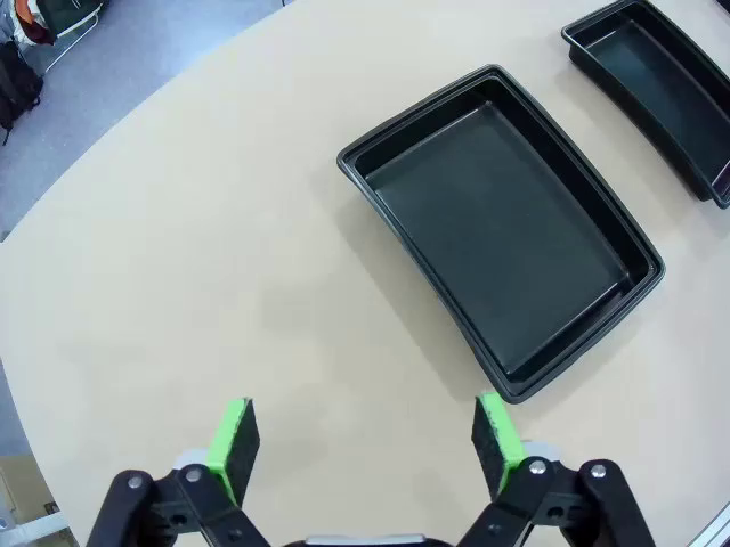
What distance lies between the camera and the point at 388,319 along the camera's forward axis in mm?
263

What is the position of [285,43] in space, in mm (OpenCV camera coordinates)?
(-70, -206, 316)

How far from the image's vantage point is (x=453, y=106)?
0.27 m

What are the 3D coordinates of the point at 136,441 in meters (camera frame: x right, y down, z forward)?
(-0.179, 0.128, 0.268)

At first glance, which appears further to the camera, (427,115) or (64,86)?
(64,86)

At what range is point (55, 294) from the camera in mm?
301

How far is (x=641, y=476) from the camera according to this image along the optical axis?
221 mm

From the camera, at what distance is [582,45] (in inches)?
10.93

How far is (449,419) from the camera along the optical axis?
247 millimetres

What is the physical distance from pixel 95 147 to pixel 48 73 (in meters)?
2.23

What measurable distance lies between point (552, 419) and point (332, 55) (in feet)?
1.06

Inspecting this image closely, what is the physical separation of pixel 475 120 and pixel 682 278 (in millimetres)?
198

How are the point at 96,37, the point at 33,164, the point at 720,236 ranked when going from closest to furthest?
1. the point at 720,236
2. the point at 33,164
3. the point at 96,37

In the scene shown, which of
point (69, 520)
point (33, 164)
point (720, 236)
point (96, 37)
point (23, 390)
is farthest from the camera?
point (96, 37)

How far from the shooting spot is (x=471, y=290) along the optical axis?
259 millimetres

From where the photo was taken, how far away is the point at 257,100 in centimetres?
30.7

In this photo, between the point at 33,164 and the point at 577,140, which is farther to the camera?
the point at 33,164

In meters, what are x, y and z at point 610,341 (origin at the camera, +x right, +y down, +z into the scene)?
(0.166, 0.043, 0.243)

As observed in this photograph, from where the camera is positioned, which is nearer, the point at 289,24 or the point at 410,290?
the point at 410,290

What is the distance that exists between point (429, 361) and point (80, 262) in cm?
30.4

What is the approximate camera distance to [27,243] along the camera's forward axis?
1.042ft

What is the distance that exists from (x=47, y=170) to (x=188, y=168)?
1.78m

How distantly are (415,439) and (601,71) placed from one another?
30.4 centimetres
